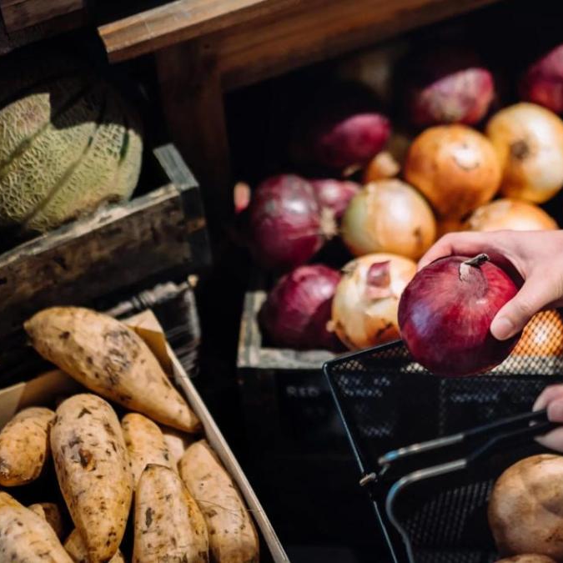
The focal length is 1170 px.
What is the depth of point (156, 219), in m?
0.992
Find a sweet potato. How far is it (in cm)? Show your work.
Pixel: (109, 363)
Edges: (37, 313), (199, 424)
Span in pixels = sqrt((199 - 37)**2 + (424 - 313)**2) = 196 px
Real span ~ 16.1 cm
Depth = focal length * real span / span in pixels = 1170 * 16.1 / 196 = 96.1 cm
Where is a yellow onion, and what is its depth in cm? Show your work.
Pixel: (531, 151)
Edges: (517, 103), (545, 200)
Span in pixels = sqrt((545 - 517)**2 + (200 - 103)**2) = 101 px
Real span ~ 9.6 cm
Depth = focal length * real span / span in pixels = 1170 * 9.6 / 101 = 111.2 cm
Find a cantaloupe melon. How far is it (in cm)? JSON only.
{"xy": [42, 146], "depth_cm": 94.9}
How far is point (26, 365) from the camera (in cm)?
101.5
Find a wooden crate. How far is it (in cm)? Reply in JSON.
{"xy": [65, 386], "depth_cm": 99.2}
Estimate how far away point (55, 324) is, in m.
0.954
